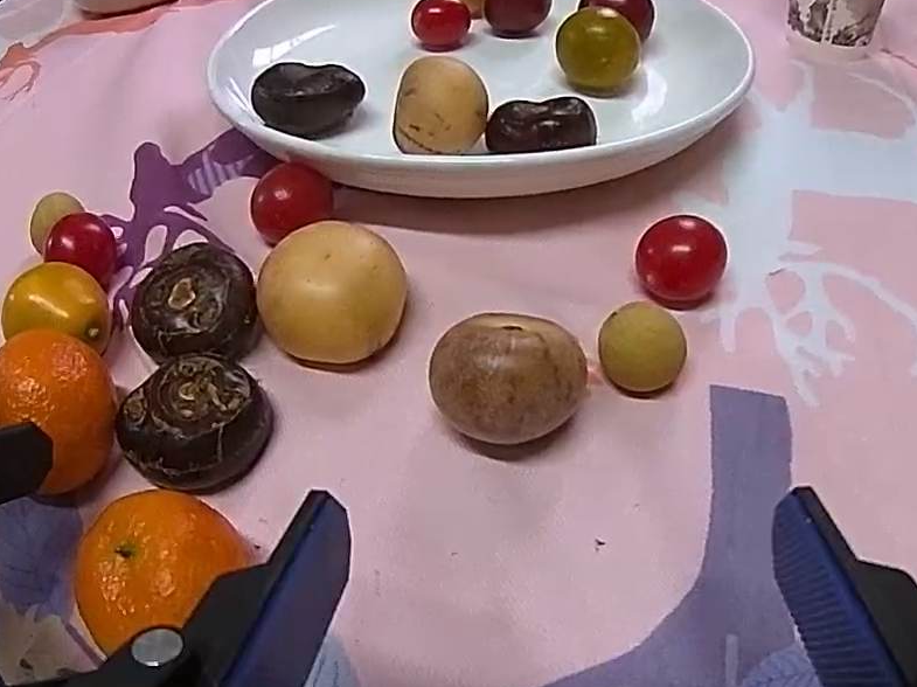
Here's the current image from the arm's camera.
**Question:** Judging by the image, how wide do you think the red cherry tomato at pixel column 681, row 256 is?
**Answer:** about 3.0cm

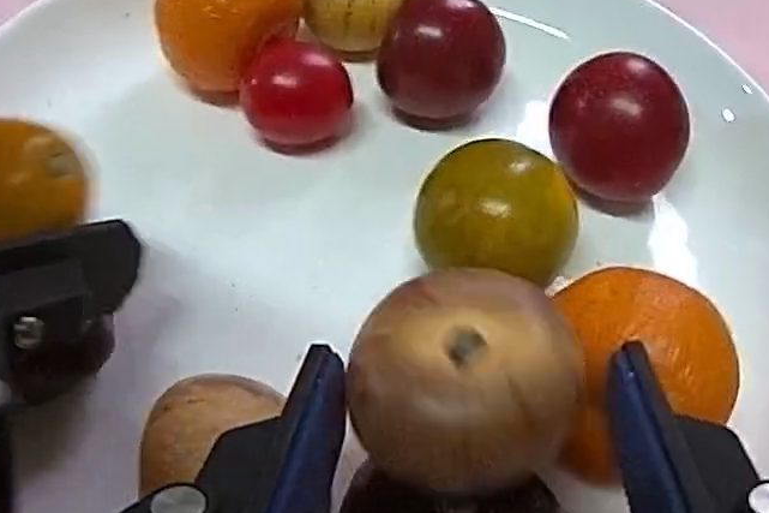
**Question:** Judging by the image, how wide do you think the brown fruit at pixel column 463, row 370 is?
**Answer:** about 3.5cm

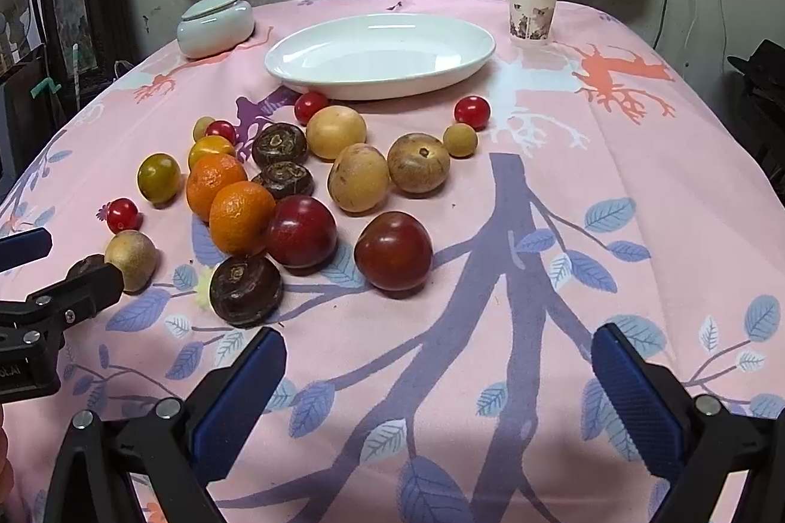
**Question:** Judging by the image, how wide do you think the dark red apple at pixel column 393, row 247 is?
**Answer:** about 3.9cm

